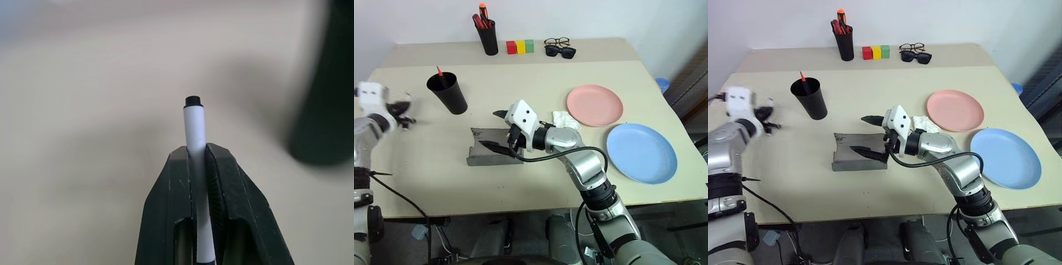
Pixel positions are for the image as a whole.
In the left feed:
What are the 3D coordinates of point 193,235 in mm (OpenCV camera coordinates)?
(5, 30, 62)

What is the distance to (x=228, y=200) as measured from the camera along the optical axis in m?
0.062

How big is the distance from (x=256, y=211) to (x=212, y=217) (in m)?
0.015

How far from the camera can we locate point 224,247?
0.206 ft

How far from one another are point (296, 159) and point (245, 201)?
0.446 feet

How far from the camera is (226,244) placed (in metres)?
0.062

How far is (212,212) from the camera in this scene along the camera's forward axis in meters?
0.072

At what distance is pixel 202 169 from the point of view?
0.090 m

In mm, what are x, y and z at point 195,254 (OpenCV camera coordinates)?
(6, 37, 67)

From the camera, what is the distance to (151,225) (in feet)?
0.192

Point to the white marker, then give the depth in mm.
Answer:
(195, 130), 93 mm

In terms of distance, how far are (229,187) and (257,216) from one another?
0.036ft

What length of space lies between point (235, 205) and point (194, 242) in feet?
0.055

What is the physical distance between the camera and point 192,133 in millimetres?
93

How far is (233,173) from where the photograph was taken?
7.0 centimetres
